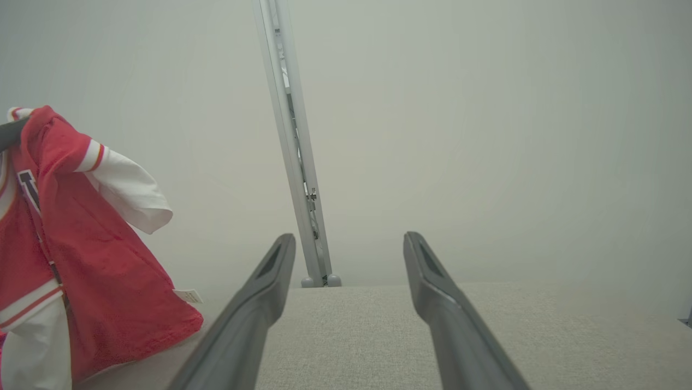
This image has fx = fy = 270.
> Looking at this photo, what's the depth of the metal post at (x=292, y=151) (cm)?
71.3
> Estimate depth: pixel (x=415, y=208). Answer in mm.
691
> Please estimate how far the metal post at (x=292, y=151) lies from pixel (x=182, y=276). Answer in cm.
57.0
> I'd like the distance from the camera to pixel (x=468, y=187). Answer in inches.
25.8
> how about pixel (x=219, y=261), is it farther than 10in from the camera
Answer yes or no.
Yes.
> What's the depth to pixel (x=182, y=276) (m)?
0.861
